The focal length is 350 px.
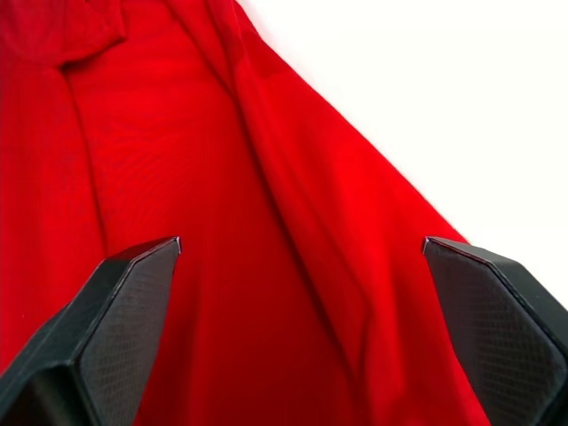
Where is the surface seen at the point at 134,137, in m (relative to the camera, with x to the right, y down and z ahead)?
(-0.075, -0.036, 0.172)

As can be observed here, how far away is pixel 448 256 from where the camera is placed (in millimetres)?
88

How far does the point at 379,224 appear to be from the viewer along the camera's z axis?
133 millimetres

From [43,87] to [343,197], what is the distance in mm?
171

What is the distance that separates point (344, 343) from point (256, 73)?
0.135 m

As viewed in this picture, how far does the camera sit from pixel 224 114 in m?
0.177

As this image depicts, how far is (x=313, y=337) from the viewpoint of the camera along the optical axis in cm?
11.5

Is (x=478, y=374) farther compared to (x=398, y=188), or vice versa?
(x=398, y=188)

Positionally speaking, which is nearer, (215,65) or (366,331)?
(366,331)

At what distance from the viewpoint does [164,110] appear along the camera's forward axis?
0.181 meters

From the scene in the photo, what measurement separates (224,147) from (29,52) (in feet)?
0.435

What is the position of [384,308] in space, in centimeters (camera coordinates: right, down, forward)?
(3.2, 3.2, 11.1)

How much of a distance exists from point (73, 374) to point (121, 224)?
0.103 m

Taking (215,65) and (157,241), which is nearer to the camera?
(157,241)

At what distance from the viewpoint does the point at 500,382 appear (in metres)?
0.067

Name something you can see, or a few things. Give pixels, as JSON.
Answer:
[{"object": "cloth", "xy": [267, 267]}]

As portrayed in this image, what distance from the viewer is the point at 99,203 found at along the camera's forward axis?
153 mm

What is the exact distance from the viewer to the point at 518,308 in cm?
6.3
